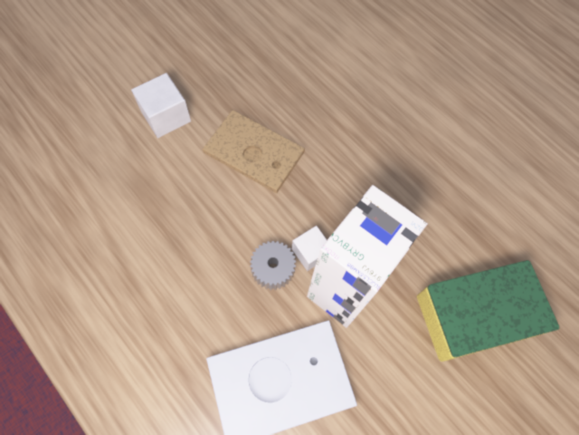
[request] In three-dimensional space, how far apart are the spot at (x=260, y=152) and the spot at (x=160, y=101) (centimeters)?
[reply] 10.8 cm
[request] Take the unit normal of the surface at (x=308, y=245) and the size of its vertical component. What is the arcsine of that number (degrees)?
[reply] 90°
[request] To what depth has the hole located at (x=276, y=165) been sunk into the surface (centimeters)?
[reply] 0.6 cm
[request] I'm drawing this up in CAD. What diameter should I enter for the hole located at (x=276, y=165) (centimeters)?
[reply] 0.9 cm
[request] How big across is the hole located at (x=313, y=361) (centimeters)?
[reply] 0.7 cm
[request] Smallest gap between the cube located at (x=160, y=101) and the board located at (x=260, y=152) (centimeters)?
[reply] 3.2 cm
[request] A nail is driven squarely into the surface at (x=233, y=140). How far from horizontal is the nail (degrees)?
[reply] 90°
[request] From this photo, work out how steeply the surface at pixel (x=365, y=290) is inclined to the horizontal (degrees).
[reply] 90°
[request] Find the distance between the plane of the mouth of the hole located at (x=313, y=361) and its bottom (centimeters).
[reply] 1.2 cm
